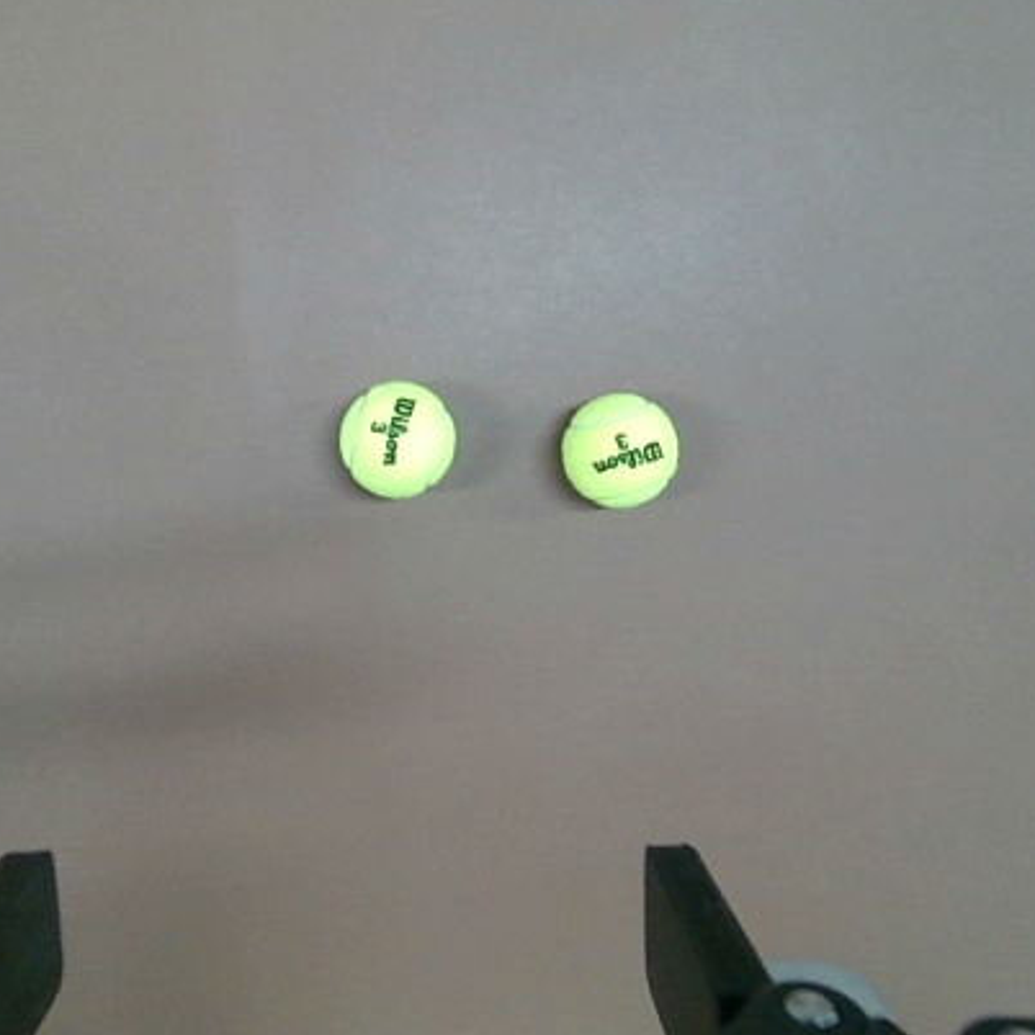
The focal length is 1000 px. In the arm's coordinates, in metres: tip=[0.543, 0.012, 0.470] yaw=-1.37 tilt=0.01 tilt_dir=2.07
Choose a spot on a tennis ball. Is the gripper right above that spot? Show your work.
Tennis ball: pixel (397, 436)
Going straight down, the gripper lands at: (400, 509)
Offset right in the picture ≈ 0.000 m
Offset up in the picture ≈ 0.049 m
Picture right, in the arm's axes = (cos(yaw), sin(yaw)) = (cos(-1.37), sin(-1.37)) = (0.199, -0.980)
Picture up, in the arm's axes = (-sin(yaw), cos(yaw)) = (0.980, 0.199)
Move = offset right × picture right + offset up × picture up = 0.000 × (0.199, -0.980) + 0.049 × (0.980, 0.199) = (0.048, 0.010) m
New position = tip + move = (0.543, 0.012) + (0.048, 0.010) = (0.591, 0.022) m
Length of the move = √(0.048² + 0.010²) = 0.049 m
Lined up (within 0.02 m)? 0.049 ≥ 0.02, so no
